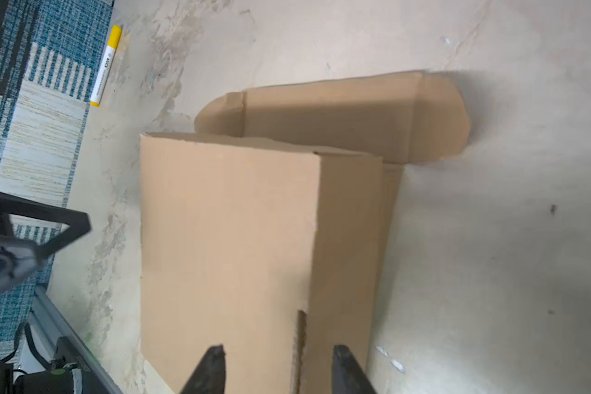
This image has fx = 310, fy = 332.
[request] Would moving the gripper 200 mm in its pointing direction leave it still before the box at pixel column 262, row 212?
A) Yes
B) No
[reply] B)
[request] Where do I need to move, side to side and up and down, to be pointing at the box at pixel column 262, row 212? No need to be exact.
[reply] Left: 6 mm / up: 11 mm.
